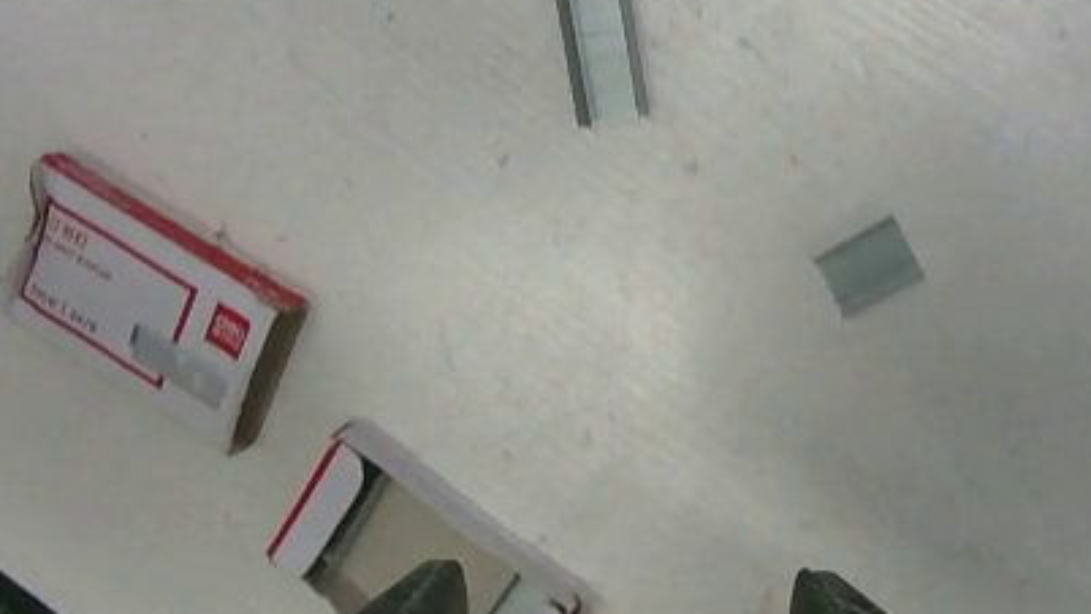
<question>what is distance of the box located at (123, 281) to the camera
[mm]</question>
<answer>The box located at (123, 281) is at a depth of 237 millimetres.</answer>
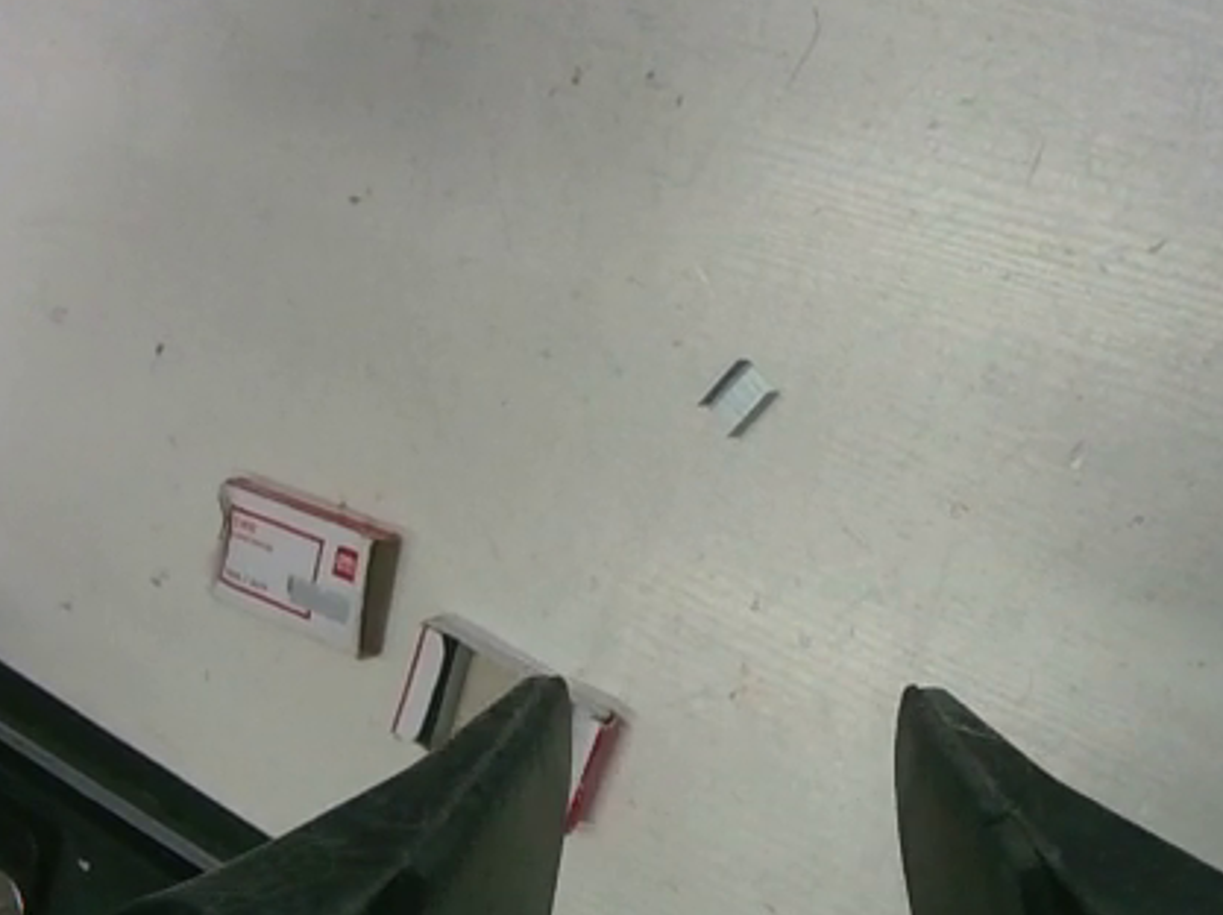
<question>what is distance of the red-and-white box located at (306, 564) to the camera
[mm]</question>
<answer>The red-and-white box located at (306, 564) is at a depth of 362 millimetres.</answer>
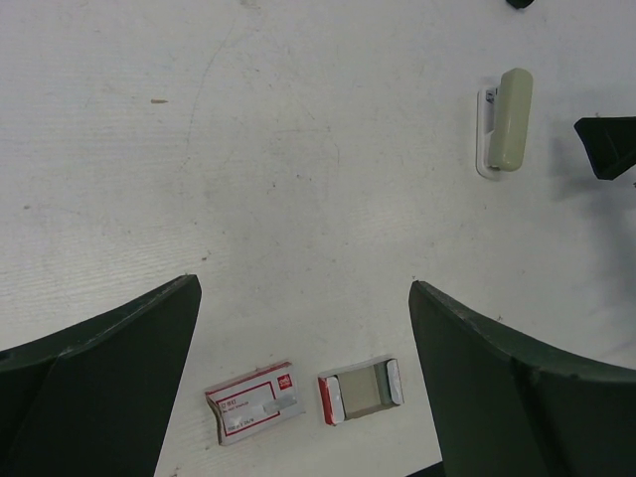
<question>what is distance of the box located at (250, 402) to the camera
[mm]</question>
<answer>The box located at (250, 402) is at a depth of 289 millimetres.</answer>
